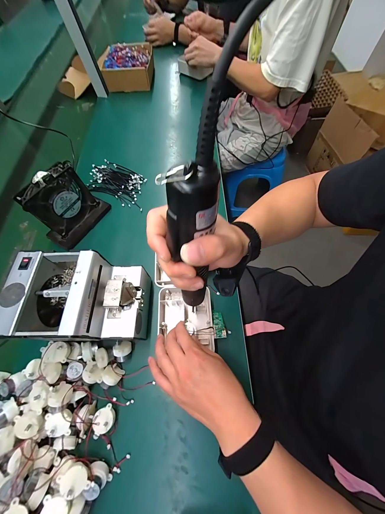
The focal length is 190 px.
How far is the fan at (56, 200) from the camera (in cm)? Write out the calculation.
Edges: (34, 175), (89, 231)
True size ≈ 18.1 cm
Apparent size = √((89 − 34)² + (231 − 175)²) = 78 px
Depth = focal length × true size ÷ apparent size = 190 × 18.1 ÷ 78 = 44.1 cm
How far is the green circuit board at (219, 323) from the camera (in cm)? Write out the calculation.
Edges: (215, 310), (220, 338)
True size ≈ 5.4 cm
Apparent size = √((220 − 215)² + (338 − 310)²) = 28 px
Depth = focal length × true size ÷ apparent size = 190 × 5.4 ÷ 28 = 36.6 cm
